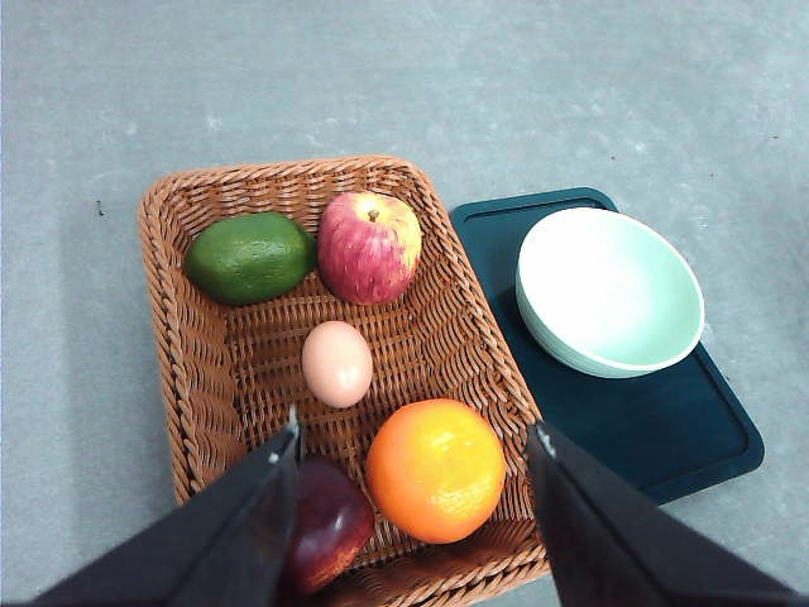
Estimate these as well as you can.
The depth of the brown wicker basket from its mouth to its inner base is 6 centimeters.
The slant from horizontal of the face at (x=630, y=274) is 50 deg.
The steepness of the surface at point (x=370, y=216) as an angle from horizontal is 12 deg.
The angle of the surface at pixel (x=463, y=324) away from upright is 25 deg.
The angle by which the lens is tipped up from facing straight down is 34 deg.
